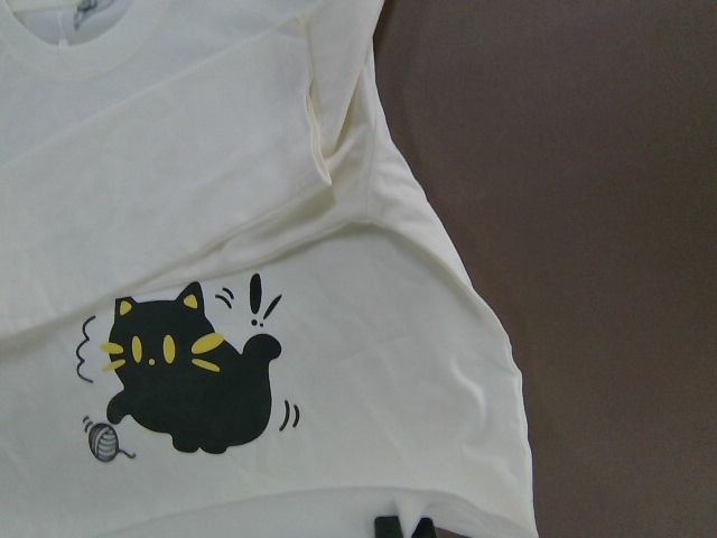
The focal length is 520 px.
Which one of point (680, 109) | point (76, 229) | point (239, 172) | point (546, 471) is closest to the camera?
point (680, 109)

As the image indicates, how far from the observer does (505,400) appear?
28.3 centimetres

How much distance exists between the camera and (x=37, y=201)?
37.1cm

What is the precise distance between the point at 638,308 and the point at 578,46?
15.0 cm

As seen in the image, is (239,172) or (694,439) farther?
(239,172)

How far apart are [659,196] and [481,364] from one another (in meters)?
0.133

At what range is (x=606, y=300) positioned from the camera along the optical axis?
0.290 meters

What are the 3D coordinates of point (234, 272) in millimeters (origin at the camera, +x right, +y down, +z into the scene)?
(-81, 4, 335)

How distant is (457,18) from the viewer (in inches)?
12.31

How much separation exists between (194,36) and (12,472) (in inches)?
13.05

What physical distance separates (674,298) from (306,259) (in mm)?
209

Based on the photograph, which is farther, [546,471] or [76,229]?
[76,229]

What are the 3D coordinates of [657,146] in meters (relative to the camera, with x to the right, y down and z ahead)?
(0.161, -0.066, 0.280)

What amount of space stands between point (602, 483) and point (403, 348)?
0.134 meters

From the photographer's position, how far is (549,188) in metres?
0.298

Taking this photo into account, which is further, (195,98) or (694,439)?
(195,98)

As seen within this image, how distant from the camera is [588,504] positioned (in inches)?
11.57

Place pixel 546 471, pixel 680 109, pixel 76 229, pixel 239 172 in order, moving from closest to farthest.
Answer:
pixel 680 109
pixel 546 471
pixel 239 172
pixel 76 229

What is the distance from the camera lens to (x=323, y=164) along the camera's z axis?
0.316 m

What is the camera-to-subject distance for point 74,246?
0.363 meters

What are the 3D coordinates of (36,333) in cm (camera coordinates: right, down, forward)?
(-22.8, 4.7, 36.4)

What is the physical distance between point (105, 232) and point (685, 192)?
0.359 metres

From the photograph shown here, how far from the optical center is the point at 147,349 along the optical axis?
347 mm
